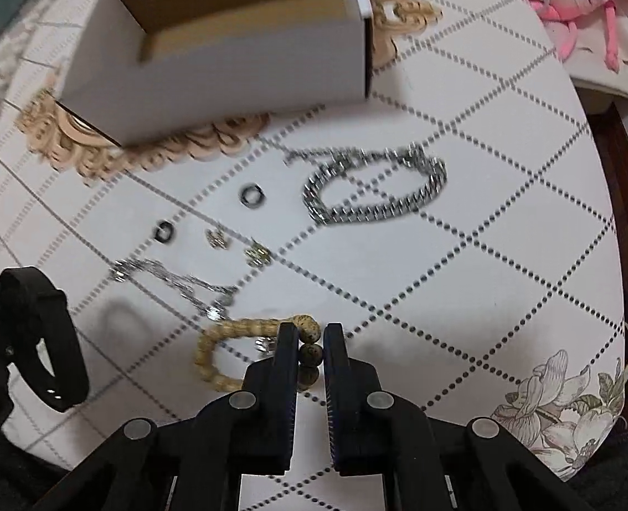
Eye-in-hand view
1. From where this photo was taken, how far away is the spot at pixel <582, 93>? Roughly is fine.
About 45 centimeters.
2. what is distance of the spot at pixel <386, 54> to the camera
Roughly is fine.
About 19 centimeters.
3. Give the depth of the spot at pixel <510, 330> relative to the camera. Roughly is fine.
About 16 centimeters.
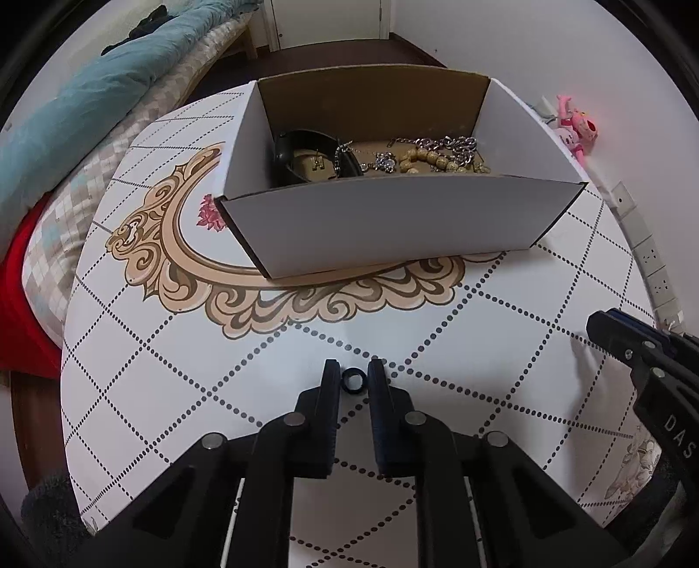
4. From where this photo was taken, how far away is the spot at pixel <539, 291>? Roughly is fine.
About 14 centimeters.
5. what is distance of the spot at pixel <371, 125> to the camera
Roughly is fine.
About 17 centimeters.
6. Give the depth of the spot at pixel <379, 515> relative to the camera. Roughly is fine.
About 10 centimeters.
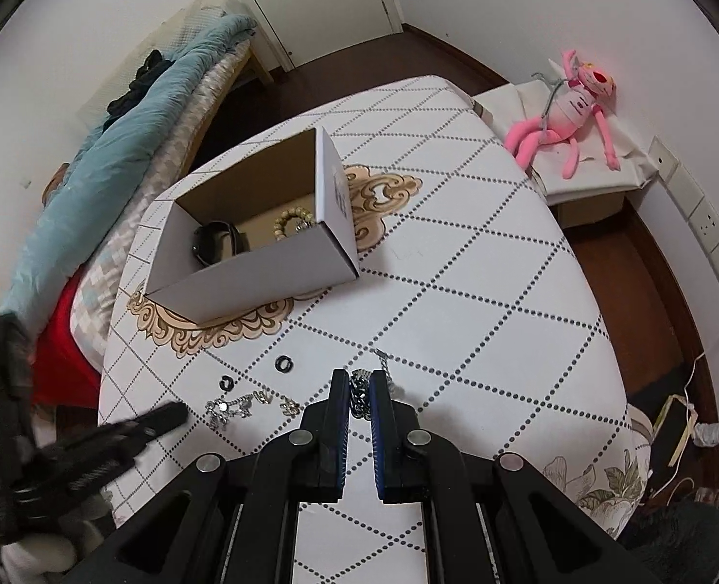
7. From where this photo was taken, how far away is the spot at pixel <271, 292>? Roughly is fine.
About 23 centimeters.
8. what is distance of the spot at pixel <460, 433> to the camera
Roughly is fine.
About 16 centimeters.
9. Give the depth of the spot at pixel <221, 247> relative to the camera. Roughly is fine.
About 30 centimeters.
